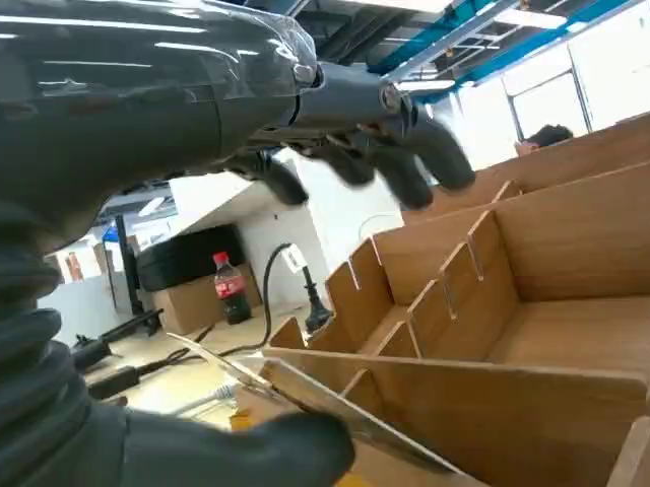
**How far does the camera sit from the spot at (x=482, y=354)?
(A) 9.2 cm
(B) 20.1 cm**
(B) 20.1 cm

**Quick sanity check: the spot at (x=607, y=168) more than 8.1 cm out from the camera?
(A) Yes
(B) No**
(A) Yes

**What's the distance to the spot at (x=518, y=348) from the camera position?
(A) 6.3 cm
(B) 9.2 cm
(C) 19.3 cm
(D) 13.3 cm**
(C) 19.3 cm

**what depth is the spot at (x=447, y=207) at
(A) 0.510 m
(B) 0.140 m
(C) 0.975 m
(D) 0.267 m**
(D) 0.267 m

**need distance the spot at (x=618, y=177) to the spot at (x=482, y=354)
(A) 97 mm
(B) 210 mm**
(A) 97 mm

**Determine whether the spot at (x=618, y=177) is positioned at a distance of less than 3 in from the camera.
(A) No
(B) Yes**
(A) No

